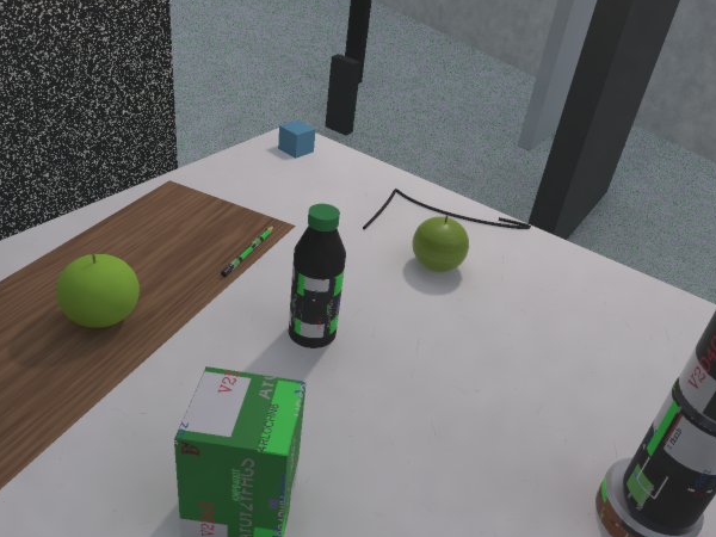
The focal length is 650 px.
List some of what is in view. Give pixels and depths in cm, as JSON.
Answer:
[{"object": "can", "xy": [681, 463], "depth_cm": 47.9}, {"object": "pencil", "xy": [246, 252], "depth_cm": 81.1}]

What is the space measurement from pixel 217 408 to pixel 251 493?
65mm

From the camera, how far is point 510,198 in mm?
2529

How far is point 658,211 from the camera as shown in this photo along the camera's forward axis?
259.3cm

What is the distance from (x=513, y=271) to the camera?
0.86m

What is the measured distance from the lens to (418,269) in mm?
837

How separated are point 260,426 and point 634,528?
318 millimetres

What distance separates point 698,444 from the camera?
18.23 inches

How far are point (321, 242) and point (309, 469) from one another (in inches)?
8.18

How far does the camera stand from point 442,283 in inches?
32.21

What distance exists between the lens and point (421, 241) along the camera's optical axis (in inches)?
31.67

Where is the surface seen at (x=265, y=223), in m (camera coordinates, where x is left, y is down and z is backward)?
(0.123, -0.060, -0.881)

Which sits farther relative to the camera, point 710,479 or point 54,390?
point 54,390

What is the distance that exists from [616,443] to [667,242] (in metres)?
2.00

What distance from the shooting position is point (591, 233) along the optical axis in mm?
2385

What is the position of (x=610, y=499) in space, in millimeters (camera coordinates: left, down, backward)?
(-214, 196, -541)
